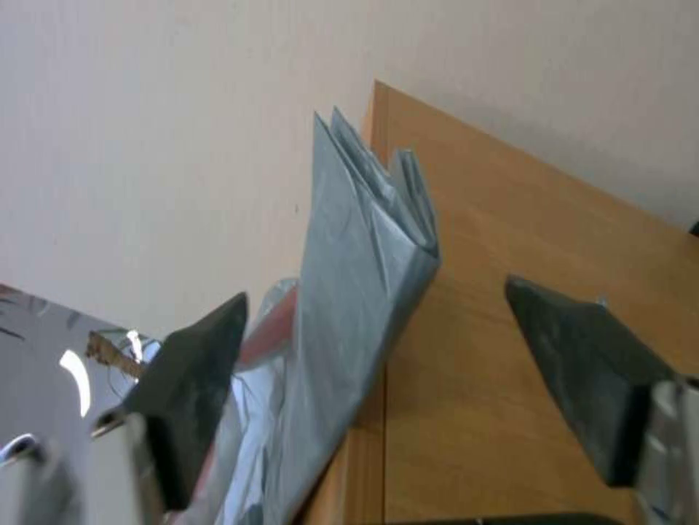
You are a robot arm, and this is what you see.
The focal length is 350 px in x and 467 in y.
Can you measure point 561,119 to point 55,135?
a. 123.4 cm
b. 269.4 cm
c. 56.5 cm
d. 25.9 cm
c

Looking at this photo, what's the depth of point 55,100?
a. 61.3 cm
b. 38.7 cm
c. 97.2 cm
b

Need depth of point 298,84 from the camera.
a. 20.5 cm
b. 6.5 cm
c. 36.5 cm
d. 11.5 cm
c

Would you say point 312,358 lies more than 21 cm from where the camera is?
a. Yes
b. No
b

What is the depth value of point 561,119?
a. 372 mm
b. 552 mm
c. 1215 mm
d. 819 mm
a

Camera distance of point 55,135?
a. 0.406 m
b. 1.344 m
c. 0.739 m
a

